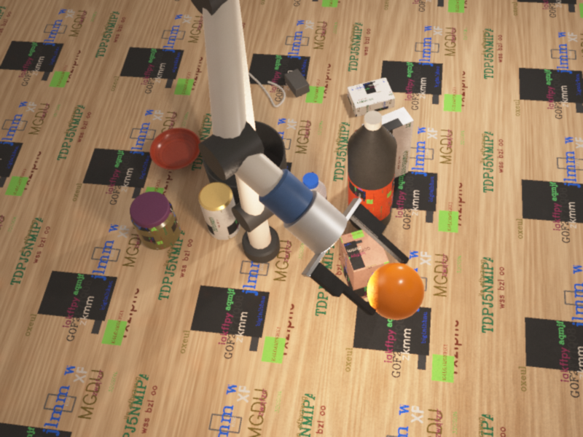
Is the camera closer to the can located at (218, 210) than to the block located at (296, 83)? (Y/N) Y
Quick one: depth of the spot at pixel (235, 9)? Around 2.8 feet
What depth does the camera see the bowl located at (175, 148) at? Around 5.3 feet
Need depth of the spot at pixel (167, 201) from the camera. Around 4.6 feet
camera to the box located at (360, 260) distance pls Around 4.2 feet
